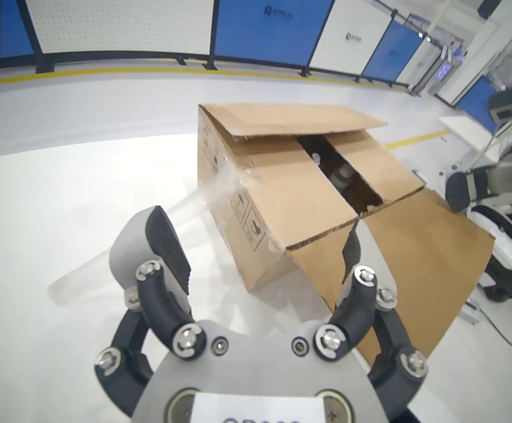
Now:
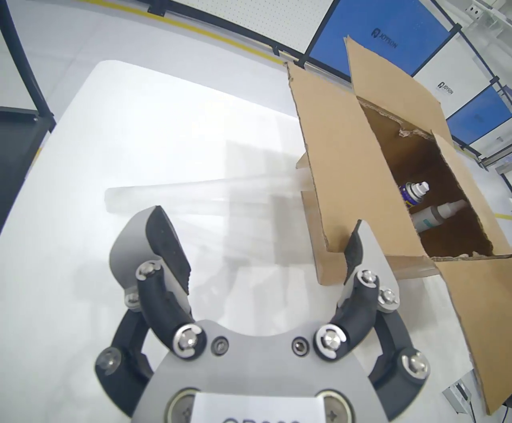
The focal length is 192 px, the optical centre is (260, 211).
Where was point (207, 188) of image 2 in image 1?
[106, 249]
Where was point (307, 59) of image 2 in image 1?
[214, 57]
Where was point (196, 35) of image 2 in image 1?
[94, 77]
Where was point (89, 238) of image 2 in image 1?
[3, 349]
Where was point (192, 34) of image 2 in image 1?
[89, 77]
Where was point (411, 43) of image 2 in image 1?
[305, 8]
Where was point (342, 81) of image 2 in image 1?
[256, 67]
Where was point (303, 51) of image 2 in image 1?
[207, 52]
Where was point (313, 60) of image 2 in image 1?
[220, 57]
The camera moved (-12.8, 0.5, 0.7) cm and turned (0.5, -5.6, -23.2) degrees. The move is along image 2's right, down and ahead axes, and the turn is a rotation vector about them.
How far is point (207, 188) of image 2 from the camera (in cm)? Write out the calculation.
Match in image 1: (106, 249)
Lens distortion: too large to triangulate
Estimated depth ~ 29.7 cm
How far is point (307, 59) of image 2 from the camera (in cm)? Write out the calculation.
Match in image 1: (214, 57)
Lens distortion: too large to triangulate
Estimated depth ~ 210.0 cm
